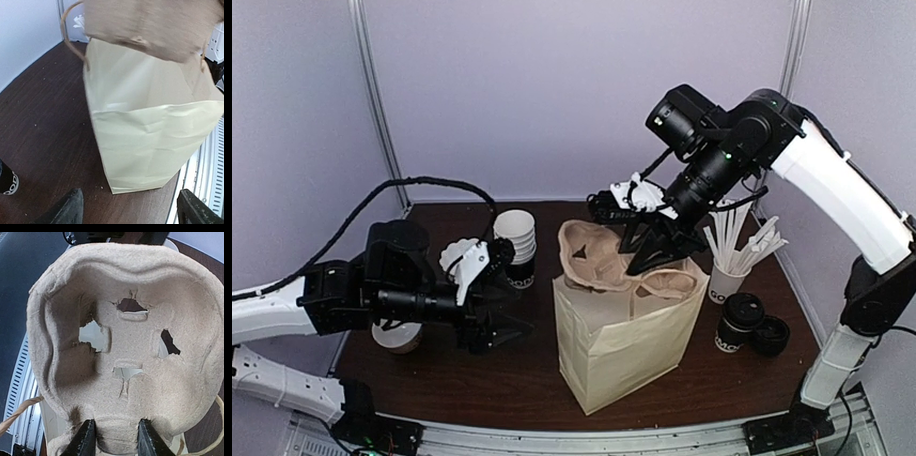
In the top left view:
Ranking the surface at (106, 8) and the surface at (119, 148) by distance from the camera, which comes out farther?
The surface at (119, 148), I'd say.
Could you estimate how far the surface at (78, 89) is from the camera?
About 523 mm from the camera.
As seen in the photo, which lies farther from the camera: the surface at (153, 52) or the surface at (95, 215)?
The surface at (95, 215) is further away.
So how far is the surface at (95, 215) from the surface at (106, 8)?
I'd say 339 mm.
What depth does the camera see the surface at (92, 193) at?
Maybe 308 mm.
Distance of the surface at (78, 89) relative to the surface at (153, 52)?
Around 473 mm.
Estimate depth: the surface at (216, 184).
Maybe 289 mm.
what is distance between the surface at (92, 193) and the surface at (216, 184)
It comes to 293 mm.
